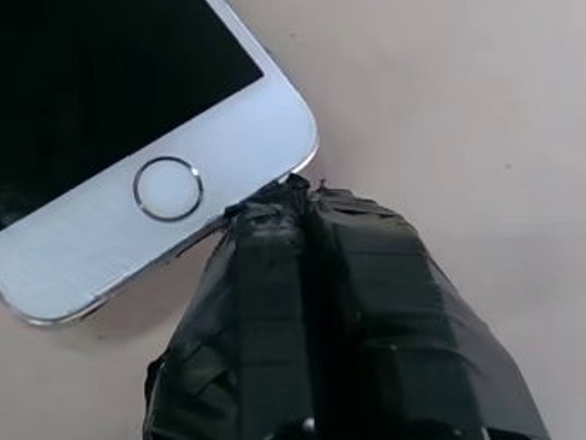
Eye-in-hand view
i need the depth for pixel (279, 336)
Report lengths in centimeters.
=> 6 centimeters
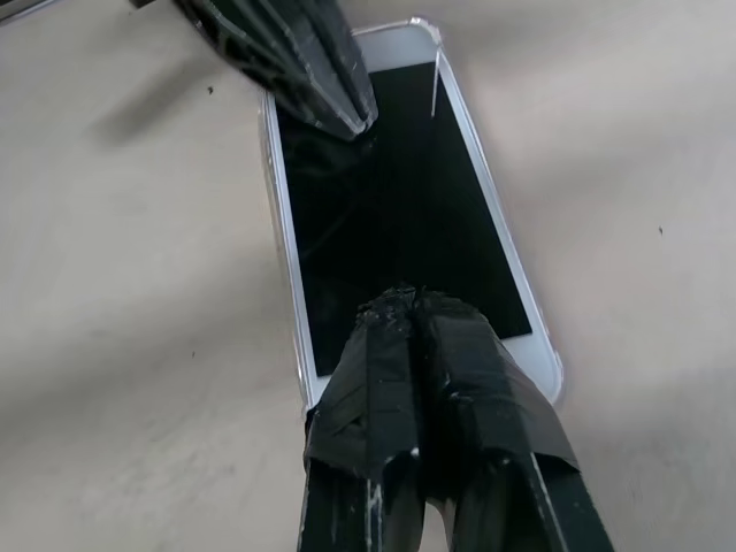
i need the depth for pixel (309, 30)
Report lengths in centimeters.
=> 11 centimeters
